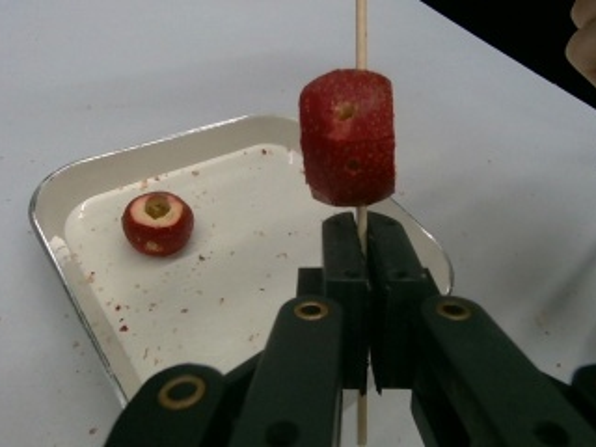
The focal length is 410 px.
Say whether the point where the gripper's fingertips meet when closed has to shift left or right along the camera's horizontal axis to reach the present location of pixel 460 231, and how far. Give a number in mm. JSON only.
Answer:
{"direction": "right", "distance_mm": 82}

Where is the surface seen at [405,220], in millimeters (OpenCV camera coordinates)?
(56, -1, 208)

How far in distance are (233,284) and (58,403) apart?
75 mm

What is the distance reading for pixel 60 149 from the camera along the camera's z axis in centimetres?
22.0

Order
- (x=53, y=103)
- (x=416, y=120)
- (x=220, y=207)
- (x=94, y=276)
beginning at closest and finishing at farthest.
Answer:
(x=94, y=276)
(x=220, y=207)
(x=53, y=103)
(x=416, y=120)

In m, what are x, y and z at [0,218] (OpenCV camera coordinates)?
(-0.132, -0.002, 0.185)

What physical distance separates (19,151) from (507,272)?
0.268m

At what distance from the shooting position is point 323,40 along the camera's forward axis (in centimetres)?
37.2

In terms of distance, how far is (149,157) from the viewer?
20.9 centimetres

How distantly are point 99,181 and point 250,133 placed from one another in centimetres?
8.6

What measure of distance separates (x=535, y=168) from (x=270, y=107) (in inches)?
8.00

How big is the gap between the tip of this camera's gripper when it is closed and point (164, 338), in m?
0.089

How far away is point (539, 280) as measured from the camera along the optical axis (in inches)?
8.66

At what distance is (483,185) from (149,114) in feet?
0.730

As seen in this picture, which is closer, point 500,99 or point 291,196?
point 291,196

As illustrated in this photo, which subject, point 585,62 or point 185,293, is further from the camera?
point 185,293

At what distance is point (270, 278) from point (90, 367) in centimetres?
7.8

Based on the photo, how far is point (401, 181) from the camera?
0.256 meters

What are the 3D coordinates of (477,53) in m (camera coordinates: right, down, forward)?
(0.196, -0.186, 0.429)

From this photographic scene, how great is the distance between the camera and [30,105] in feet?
0.783

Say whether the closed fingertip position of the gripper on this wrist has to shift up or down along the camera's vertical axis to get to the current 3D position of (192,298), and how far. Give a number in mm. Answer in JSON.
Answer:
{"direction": "down", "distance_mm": 24}

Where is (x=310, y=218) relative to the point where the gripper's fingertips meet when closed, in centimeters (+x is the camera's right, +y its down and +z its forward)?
(-0.8, -1.0, 10.2)

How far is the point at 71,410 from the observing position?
0.460 feet

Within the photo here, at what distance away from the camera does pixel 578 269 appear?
0.760 ft

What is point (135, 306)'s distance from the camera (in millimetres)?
166

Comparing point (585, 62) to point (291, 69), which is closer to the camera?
point (585, 62)

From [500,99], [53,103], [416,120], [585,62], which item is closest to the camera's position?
[585,62]
